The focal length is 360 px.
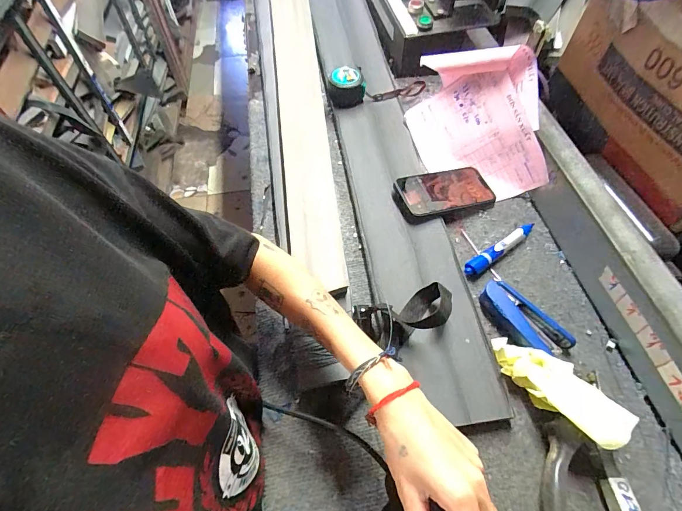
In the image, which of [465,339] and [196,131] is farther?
[196,131]

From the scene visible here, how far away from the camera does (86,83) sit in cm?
109.1

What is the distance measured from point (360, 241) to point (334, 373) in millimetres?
185

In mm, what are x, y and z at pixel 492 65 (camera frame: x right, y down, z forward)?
(207, -260, 486)

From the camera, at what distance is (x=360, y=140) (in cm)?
58.3

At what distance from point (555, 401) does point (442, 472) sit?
185mm

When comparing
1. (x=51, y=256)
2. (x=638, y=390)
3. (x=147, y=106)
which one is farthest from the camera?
(x=147, y=106)

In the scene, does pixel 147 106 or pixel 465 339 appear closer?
pixel 465 339

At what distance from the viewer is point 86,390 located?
7.24 inches

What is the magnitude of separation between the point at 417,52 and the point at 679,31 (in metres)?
0.397

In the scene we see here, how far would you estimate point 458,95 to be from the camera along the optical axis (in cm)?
53.7

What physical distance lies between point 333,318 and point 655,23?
1.542 feet

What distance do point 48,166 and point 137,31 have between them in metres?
1.664

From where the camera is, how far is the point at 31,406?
0.538 ft

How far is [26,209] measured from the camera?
0.643ft

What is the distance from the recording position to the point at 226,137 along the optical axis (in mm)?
1963

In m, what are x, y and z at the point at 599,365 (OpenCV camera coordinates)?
(0.294, 0.125, 0.405)

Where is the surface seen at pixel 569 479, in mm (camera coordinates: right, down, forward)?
(224, 220, 350)

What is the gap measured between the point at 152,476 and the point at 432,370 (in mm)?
280

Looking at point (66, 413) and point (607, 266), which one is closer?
point (66, 413)

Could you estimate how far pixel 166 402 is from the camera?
0.708 feet

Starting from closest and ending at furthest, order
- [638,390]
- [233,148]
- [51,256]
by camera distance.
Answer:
[51,256] → [638,390] → [233,148]

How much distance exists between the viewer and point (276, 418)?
0.383m
